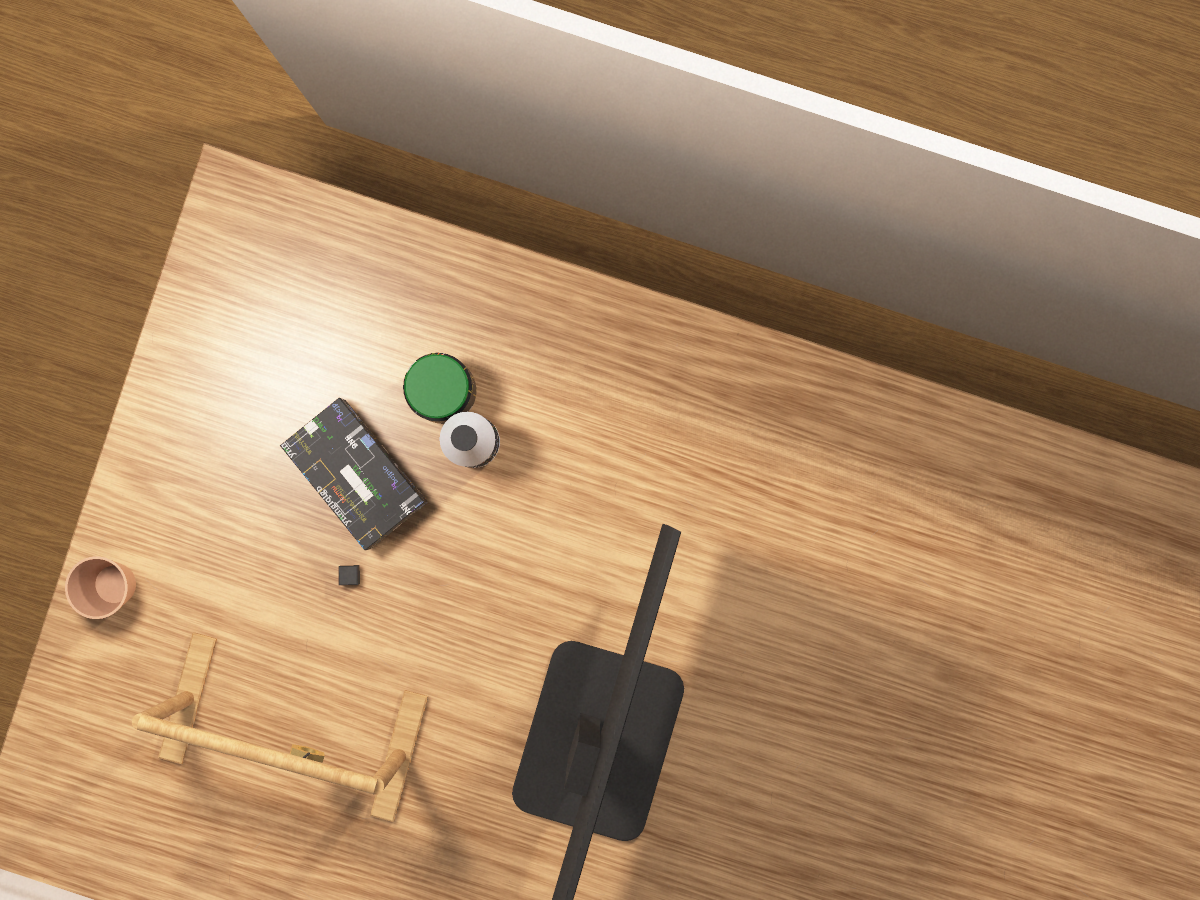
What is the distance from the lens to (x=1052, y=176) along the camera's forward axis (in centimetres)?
191.2

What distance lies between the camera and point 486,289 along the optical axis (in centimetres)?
235.7

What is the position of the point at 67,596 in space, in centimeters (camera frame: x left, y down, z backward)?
(63.7, 17.5, -226.2)

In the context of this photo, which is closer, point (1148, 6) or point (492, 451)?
point (492, 451)

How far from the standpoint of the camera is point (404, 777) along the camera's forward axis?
2333 mm

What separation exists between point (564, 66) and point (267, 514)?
0.683 meters

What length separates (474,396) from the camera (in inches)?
91.51

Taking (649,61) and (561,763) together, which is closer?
(649,61)

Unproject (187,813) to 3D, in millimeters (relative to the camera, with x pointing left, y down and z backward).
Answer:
(511, 451, -2343)

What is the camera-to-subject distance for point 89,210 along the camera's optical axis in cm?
310.6

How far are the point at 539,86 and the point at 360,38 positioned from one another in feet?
0.785

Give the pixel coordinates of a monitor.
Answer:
(586, 705)

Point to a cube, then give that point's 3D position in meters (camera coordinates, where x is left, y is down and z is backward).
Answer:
(349, 574), at (0.308, 0.153, -2.326)

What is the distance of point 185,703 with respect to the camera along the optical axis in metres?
2.286

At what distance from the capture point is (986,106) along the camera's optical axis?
122.41 inches

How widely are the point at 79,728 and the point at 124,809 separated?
11.5cm

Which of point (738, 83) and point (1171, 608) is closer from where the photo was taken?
point (738, 83)

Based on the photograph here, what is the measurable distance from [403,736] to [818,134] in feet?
2.947

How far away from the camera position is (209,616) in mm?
2349
